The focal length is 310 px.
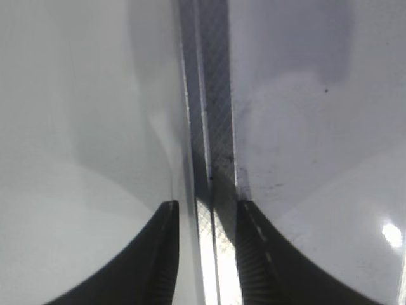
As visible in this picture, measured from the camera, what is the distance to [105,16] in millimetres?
108

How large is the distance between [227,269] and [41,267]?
8.1cm

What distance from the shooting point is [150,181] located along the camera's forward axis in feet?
0.42

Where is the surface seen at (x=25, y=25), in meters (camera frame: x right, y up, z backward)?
(-0.059, 0.039, -0.105)

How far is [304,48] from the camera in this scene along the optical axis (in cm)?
11.7

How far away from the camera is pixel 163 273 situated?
8.3 cm

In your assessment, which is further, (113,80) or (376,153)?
(376,153)

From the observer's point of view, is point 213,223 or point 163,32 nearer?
point 163,32

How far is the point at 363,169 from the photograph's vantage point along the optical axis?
0.453 ft

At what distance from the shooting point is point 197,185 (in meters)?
0.13

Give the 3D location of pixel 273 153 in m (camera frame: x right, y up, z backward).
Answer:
(0.029, -0.005, -0.129)

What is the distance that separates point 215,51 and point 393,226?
0.12m

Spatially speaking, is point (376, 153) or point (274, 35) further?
point (376, 153)

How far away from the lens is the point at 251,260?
93 millimetres

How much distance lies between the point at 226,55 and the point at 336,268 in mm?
117

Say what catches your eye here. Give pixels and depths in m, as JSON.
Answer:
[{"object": "frame rail", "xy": [213, 127], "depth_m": 0.121}]

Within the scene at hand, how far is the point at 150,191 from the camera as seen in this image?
0.429 feet
